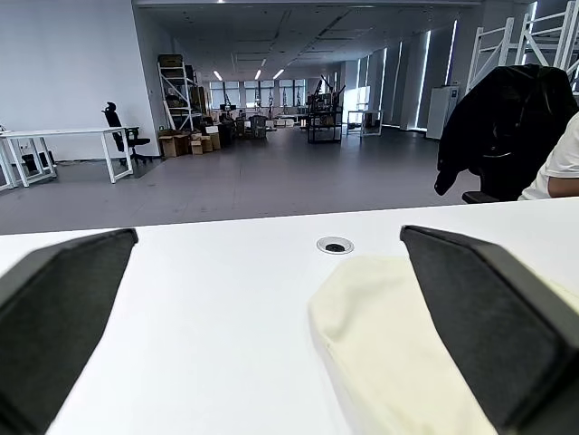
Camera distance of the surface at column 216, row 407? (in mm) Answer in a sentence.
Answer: The estimated depth of the surface at column 216, row 407 from the camera is 221 mm.
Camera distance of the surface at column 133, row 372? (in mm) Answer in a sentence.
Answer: The estimated depth of the surface at column 133, row 372 from the camera is 253 mm.
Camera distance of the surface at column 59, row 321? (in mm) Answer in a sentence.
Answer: The estimated depth of the surface at column 59, row 321 from the camera is 61 mm.
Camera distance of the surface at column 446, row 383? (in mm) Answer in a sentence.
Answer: The estimated depth of the surface at column 446, row 383 from the camera is 236 mm.
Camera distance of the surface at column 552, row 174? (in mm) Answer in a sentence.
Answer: The estimated depth of the surface at column 552, row 174 from the camera is 1015 mm.
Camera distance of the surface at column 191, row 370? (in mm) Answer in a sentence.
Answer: The estimated depth of the surface at column 191, row 370 from the camera is 254 mm.
